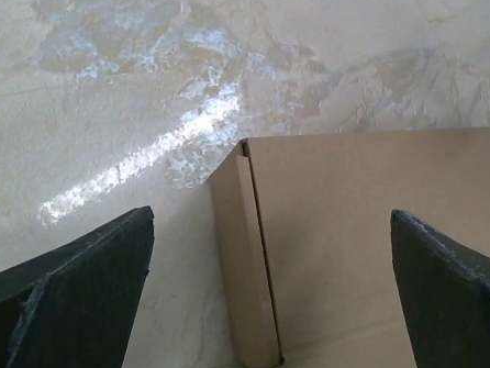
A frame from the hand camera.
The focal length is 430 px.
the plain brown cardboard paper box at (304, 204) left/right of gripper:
right
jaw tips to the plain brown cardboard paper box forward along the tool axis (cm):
2.6
